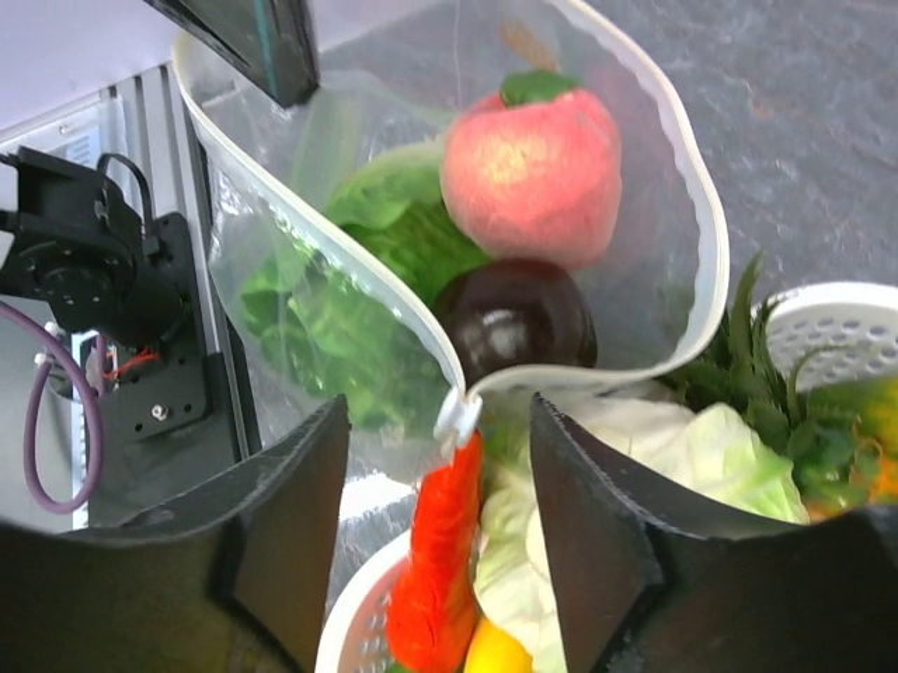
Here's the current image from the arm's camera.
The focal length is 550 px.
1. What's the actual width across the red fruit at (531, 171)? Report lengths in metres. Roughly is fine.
0.07 metres
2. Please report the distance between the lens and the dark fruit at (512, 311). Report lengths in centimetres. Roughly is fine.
Somewhere near 20 centimetres.
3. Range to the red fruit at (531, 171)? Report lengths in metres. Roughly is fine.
Roughly 0.19 metres from the viewpoint.
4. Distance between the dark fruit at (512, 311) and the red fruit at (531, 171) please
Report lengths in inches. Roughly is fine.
About 2 inches.
